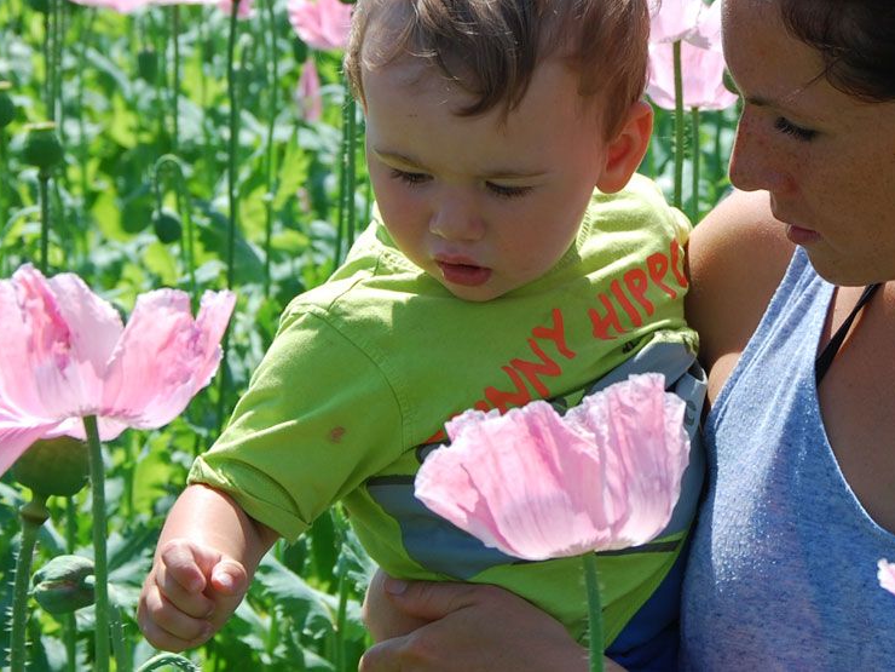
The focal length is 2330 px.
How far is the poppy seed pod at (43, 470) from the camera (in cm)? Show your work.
Opposite edges: (7, 471), (89, 471)
Physical size ≈ 5.7 cm
Size in the image = 89 − 7 = 82 px
Depth = focal length × physical size / size in the image = 2330 × 5.7 / 82 = 162.0 cm
